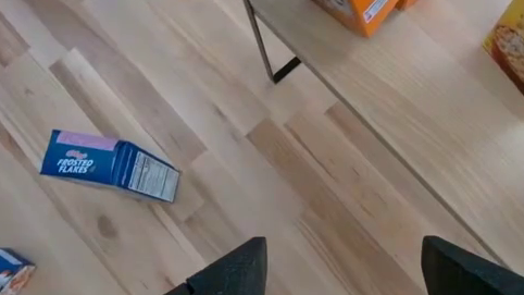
1. With columns numbered from the right edge, is the column shift that would bring the orange box at x=360, y=10 to the centre positive or negative?
Positive.
2. Which side of the orange box at x=360, y=10 do I nudge, right or left, so it ends up farther from the middle of the image?
Left.
